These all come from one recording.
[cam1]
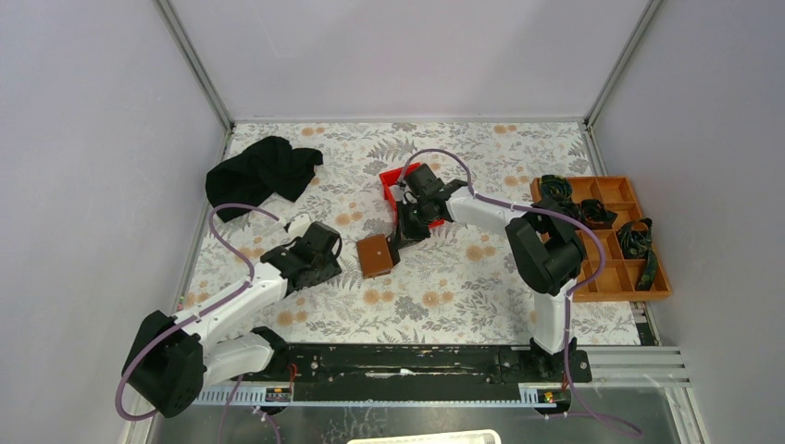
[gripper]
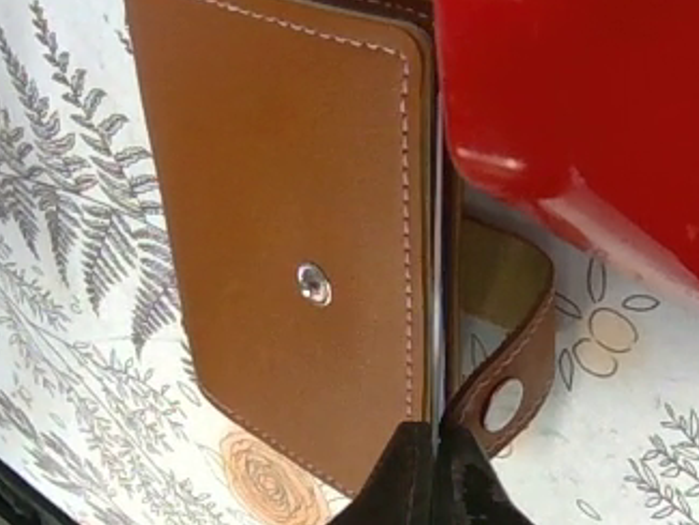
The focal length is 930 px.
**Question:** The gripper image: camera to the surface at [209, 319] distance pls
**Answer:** 8.1 inches.

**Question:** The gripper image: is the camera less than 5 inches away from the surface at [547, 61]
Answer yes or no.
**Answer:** yes

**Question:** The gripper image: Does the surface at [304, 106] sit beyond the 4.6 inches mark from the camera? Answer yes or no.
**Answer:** yes

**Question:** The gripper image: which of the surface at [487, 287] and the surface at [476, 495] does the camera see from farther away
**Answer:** The surface at [487, 287] lies farther out.

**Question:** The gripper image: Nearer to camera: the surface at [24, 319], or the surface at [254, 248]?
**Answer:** Closer: the surface at [254, 248]

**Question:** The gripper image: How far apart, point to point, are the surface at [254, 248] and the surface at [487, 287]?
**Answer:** Best guess: 1.8 inches.

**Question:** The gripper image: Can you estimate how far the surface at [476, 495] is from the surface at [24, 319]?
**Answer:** Best guess: 9.5 inches.

